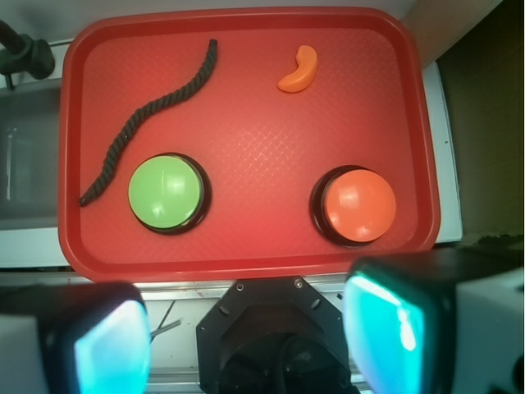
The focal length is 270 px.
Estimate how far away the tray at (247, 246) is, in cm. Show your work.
Actual size ≈ 42.3 cm
Edges: (59, 151), (430, 135)
Apparent size = √((430 − 59)² + (151 − 135)²) = 371 px
Depth = focal length × actual size / apparent size = 270 × 42.3 / 371 = 30.8 cm
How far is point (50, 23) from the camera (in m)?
0.292
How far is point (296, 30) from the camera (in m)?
0.316
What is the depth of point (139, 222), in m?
0.297
